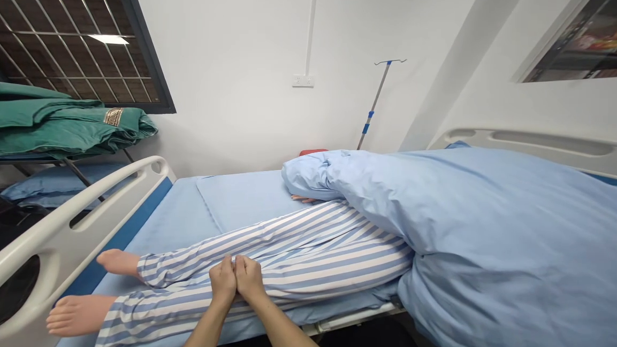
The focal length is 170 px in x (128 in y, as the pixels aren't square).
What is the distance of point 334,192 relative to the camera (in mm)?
722

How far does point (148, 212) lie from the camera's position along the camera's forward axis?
61.6 cm

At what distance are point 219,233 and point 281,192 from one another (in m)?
0.392

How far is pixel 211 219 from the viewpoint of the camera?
643mm

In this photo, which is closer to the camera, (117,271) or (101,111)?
(117,271)

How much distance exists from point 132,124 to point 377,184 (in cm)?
138.2

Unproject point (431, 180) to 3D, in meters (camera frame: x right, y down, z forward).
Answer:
(0.320, 0.023, 0.527)

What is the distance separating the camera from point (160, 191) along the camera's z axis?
744mm

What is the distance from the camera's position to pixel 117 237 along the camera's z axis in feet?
1.473

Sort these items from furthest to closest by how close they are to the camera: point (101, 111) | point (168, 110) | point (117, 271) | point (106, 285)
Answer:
point (168, 110), point (101, 111), point (106, 285), point (117, 271)

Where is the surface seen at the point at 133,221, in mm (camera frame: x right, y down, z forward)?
(-676, 248, 523)

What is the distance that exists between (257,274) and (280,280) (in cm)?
8.0

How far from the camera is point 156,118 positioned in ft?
3.394

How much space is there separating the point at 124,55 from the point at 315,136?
151.7cm

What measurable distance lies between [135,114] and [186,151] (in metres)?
0.430

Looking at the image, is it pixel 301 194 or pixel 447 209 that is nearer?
pixel 447 209

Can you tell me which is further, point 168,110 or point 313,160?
point 168,110

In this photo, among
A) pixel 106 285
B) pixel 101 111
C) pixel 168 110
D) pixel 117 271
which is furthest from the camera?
pixel 168 110

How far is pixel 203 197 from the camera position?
77.5cm

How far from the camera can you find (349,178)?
0.587 metres

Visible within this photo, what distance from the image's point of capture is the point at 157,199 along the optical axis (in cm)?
70.5

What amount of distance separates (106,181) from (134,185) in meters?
0.149

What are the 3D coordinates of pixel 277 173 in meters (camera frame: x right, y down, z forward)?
(-0.211, -0.002, 1.091)
